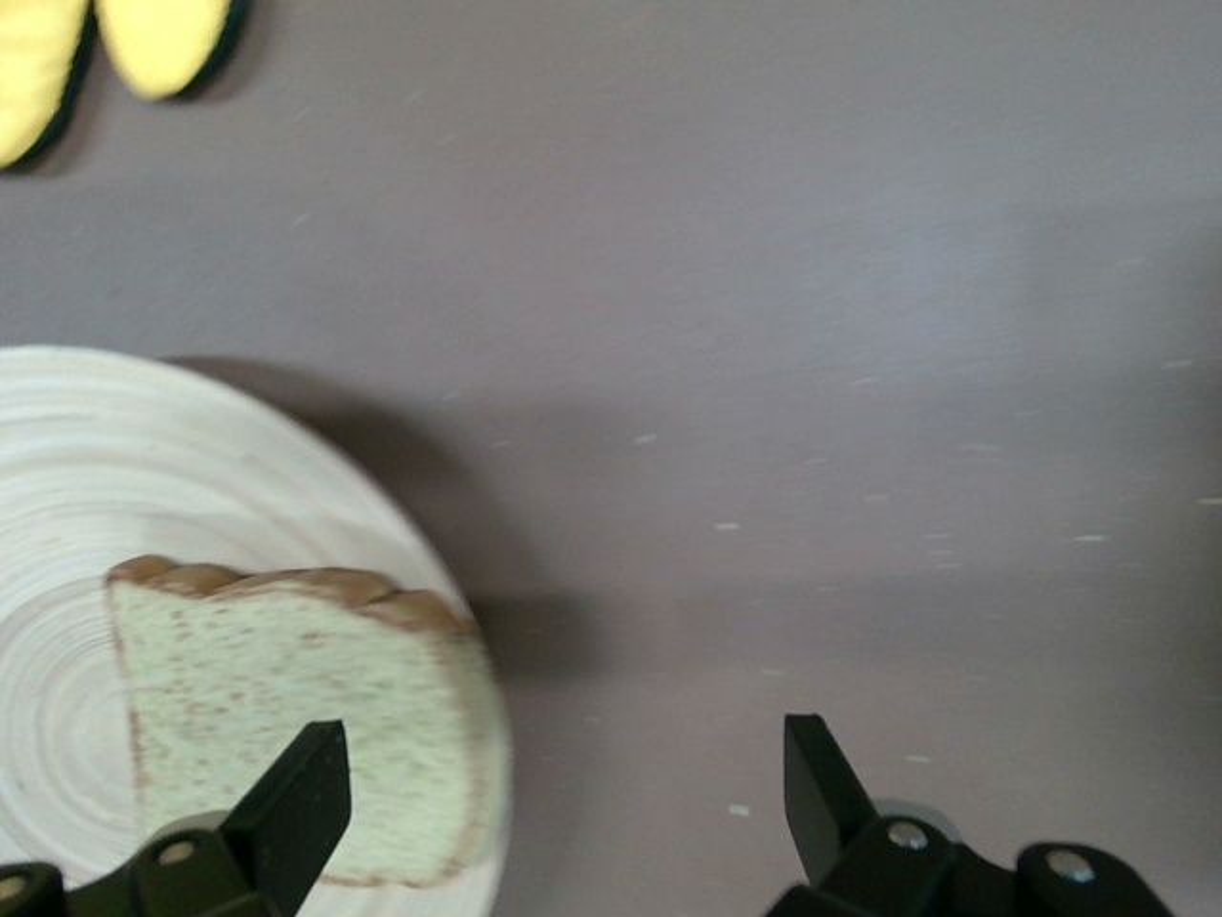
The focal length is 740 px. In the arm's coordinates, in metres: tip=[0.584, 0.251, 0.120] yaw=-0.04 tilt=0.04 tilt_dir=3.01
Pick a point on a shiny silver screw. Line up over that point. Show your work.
Shiny silver screw: at (1066, 864)
Where the gripper would land: (597, 583)
Error right in the picture ≈ 0.072 m
Error up in the picture ≈ 0.014 m (measured in the arm's xy plane; from this camera angle, the point appears below the landing spot)
Picture right, in the arm's axes = (cos(yaw), sin(yaw)) = (cos(-0.04), sin(-0.04)) = (0.999, -0.040)
Picture up, in the arm's axes = (-sin(yaw), cos(yaw)) = (0.040, 0.999)
Move = error right · picture right + error up · picture up = 0.072 · (0.999, -0.040) + 0.014 · (0.040, 0.999) = (0.072, 0.011) m
Target = tip + move = (0.584, 0.251) + (0.072, 0.011) = (0.656, 0.262) m
Distance to move = √(0.072² + 0.011²) = 0.073 m
Already lined up (within 0.02 m)? 0.073 ≥ 0.02, so no
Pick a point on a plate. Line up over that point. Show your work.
Plate: at (134, 457)
Where the gripper would land: (597, 583)
Error right in the picture ≈ -0.158 m
Error up in the picture ≈ 0.053 m
Picture right, in the arm's axes = (cos(yaw), sin(yaw)) = (cos(-0.04), sin(-0.04)) = (0.999, -0.040)
Picture up, in the arm's axes = (-sin(yaw), cos(yaw)) = (0.040, 0.999)
Move = error right · picture right + error up · picture up = -0.158 · (0.999, -0.040) + 0.053 · (0.040, 0.999) = (-0.156, 0.059) m
Target = tip + move = (0.584, 0.251) + (-0.156, 0.059) = (0.428, 0.310) m
Distance to move = √((-0.156)² + 0.059²) = 0.167 m
Already lined up (within 0.02 m)? 0.167 ≥ 0.02, so no
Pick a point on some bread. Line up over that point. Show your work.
Bread: at (231, 658)
Where the gripper would land: (597, 583)
Error right in the picture ≈ -0.123 m
Error up in the picture ≈ -0.016 m
Picture right, in the arm's axes = (cos(yaw), sin(yaw)) = (cos(-0.04), sin(-0.04)) = (0.999, -0.040)
Picture up, in the arm's axes = (-sin(yaw), cos(yaw)) = (0.040, 0.999)
Move = error right · picture right + error up · picture up = -0.123 · (0.999, -0.040) + (-0.016) · (0.040, 0.999) = (-0.124, -0.011) m
Target = tip + move = (0.584, 0.251) + (-0.124, -0.011) = (0.460, 0.240) m
Distance to move = √((-0.124)² + (-0.011)²) = 0.124 m
Already lined up (within 0.02 m)? 0.124 ≥ 0.02, so no
